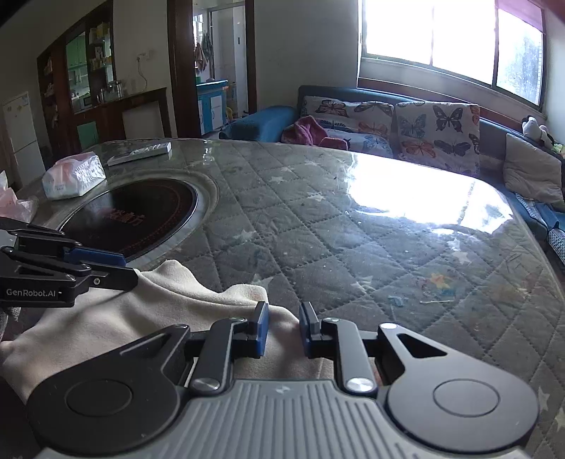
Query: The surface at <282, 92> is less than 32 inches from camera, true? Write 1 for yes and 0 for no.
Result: 0
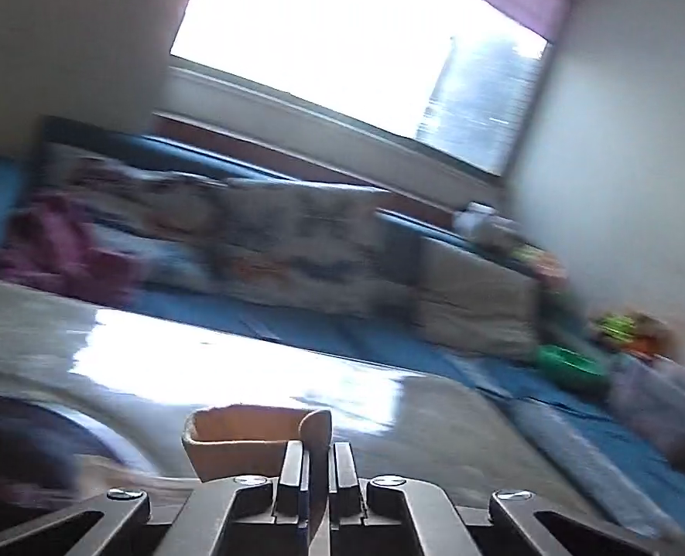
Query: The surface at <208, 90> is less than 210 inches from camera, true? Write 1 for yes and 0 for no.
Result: 1
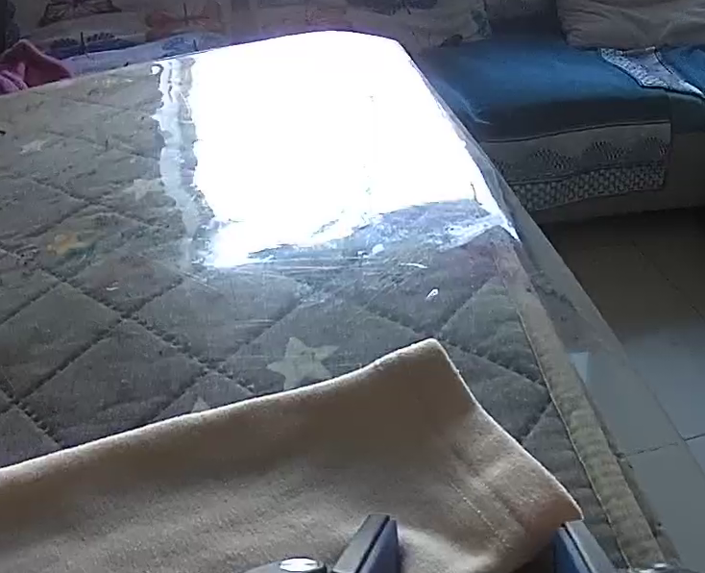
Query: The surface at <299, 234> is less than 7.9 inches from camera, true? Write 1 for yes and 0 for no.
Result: 0
